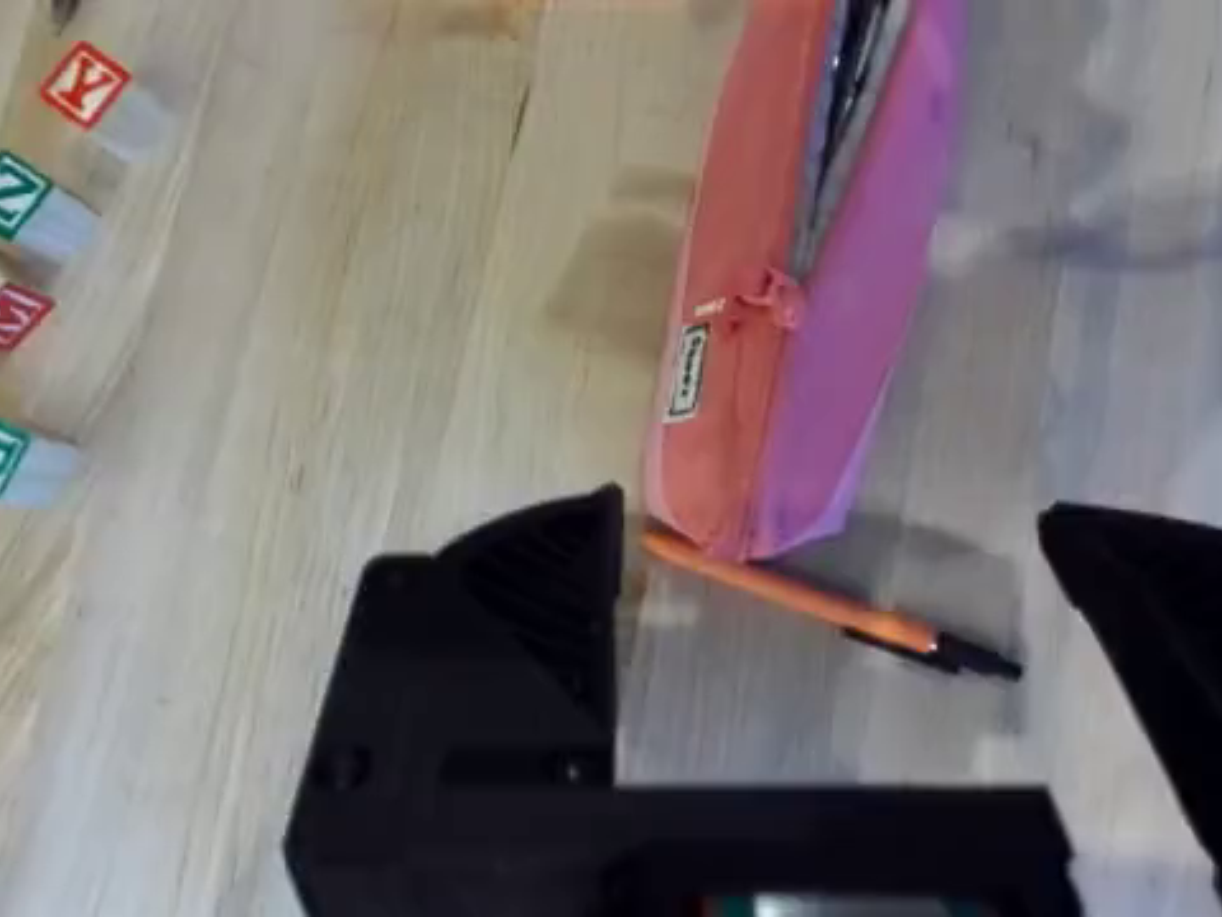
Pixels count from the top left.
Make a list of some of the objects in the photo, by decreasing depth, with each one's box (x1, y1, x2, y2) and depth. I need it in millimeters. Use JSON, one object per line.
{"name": "wooden letter block", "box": [41, 41, 132, 130], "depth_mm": 377}
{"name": "orange pen", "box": [642, 530, 1021, 680], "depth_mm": 339}
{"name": "pink pencil case", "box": [644, 0, 965, 560], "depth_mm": 283}

